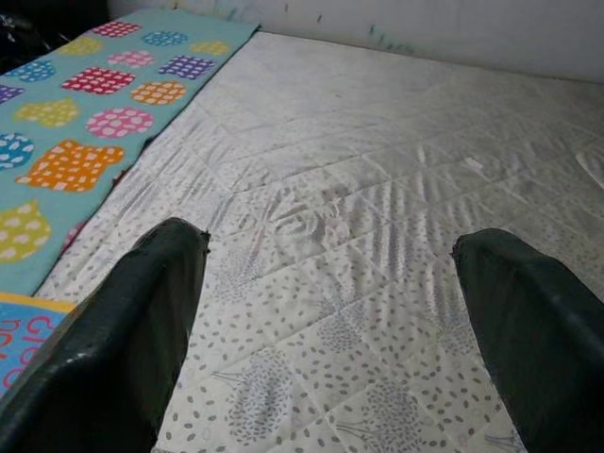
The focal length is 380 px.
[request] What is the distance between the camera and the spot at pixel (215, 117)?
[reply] It's roughly 842 millimetres from the lens.
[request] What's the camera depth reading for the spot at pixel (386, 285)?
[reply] The spot at pixel (386, 285) sits about 533 millimetres away.
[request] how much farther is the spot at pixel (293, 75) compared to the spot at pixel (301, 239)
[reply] 476 millimetres more distance.
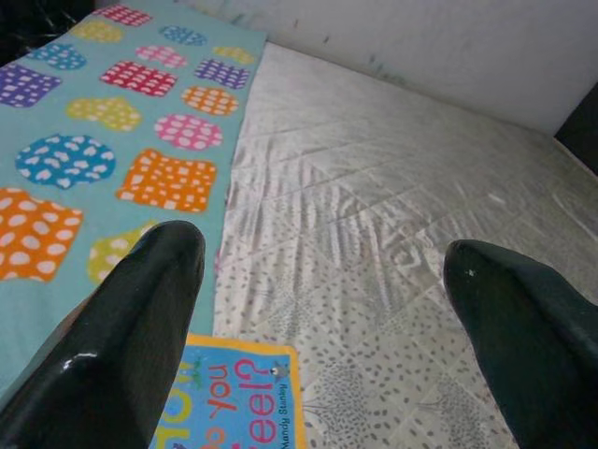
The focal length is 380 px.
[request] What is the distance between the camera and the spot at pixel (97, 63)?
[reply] It's roughly 797 millimetres from the lens.
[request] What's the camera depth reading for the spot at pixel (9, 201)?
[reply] The spot at pixel (9, 201) sits about 472 millimetres away.
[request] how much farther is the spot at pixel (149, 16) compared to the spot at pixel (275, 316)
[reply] 604 millimetres more distance.
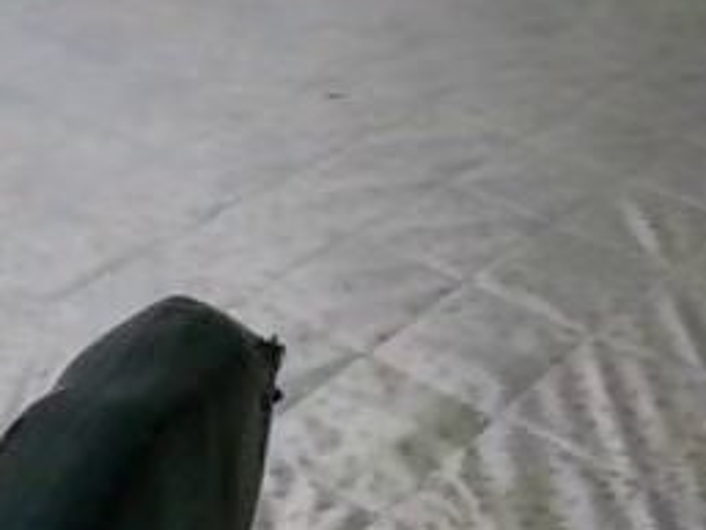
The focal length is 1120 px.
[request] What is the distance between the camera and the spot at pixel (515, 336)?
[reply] It's roughly 665 millimetres from the lens.
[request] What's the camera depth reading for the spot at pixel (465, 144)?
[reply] The spot at pixel (465, 144) sits about 864 millimetres away.
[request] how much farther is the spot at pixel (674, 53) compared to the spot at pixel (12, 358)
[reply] 318 millimetres more distance.
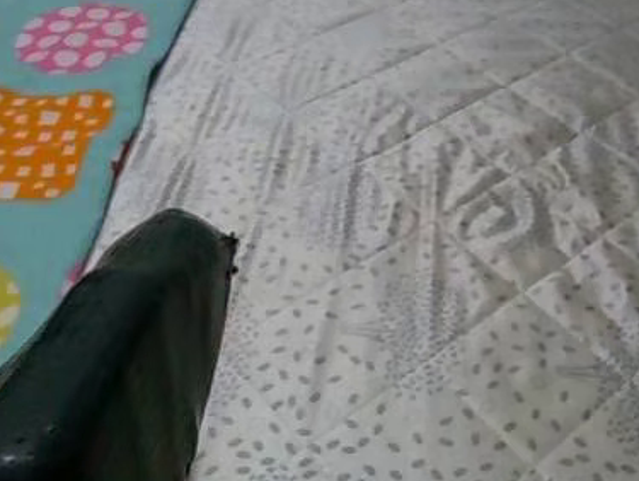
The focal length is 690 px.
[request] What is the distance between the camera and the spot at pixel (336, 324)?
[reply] It's roughly 483 millimetres from the lens.
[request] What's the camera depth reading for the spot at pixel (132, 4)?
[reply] The spot at pixel (132, 4) sits about 762 millimetres away.
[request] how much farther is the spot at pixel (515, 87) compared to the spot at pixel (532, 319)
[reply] 182 millimetres more distance.
